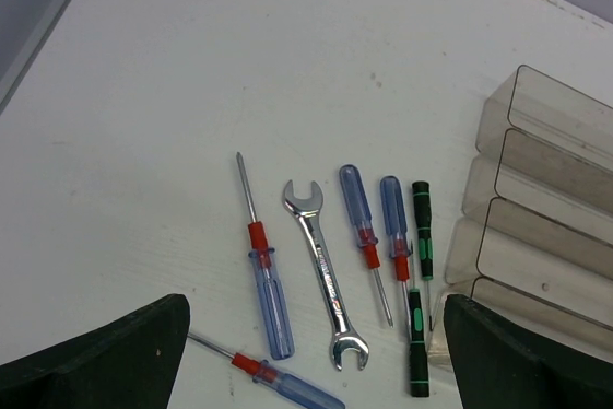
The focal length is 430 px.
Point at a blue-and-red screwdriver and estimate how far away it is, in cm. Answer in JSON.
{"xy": [352, 184], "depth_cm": 40.4}
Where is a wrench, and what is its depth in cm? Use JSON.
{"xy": [305, 209], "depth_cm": 39.8}
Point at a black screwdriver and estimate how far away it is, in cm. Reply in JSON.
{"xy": [420, 187], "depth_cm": 42.1}
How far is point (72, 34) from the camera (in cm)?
39.0
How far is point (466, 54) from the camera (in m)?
0.495
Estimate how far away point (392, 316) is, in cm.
39.6
